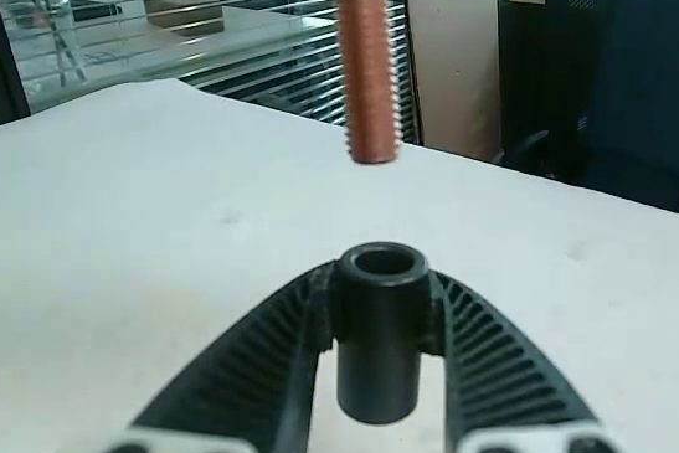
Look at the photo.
* **width (the black sleeve):** 0.8 inches
* **longest extent of the black sleeve:** 1.7 inches
* **camera range to the black sleeve:** 4.8 inches
